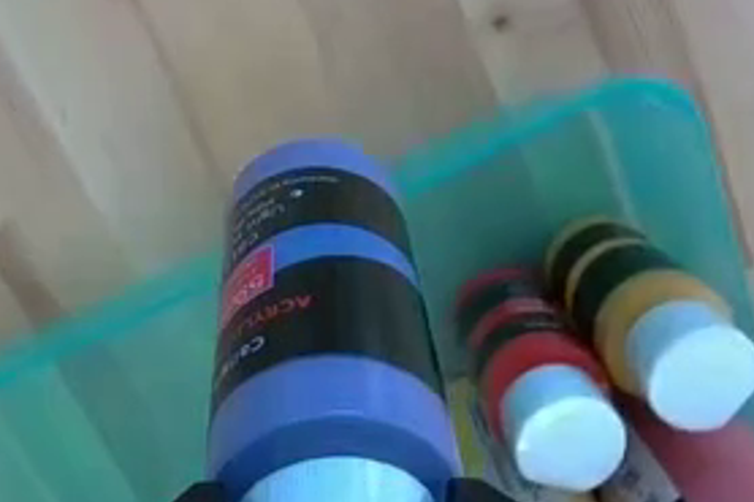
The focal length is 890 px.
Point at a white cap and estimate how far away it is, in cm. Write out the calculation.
Pixel: (562, 421)
Endpoints: (532, 369), (591, 488)
Apparent size = sqrt((591 - 532)^2 + (488 - 369)^2) = 133 px
Real size: about 3.3 cm
Distance = focal length * real size / apparent size = 890 * 3.3 / 133 = 22.1 cm
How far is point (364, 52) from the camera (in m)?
0.28
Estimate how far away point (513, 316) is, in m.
0.26
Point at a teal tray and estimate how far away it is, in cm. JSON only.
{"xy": [50, 451], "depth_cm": 33.9}
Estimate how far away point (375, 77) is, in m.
0.28
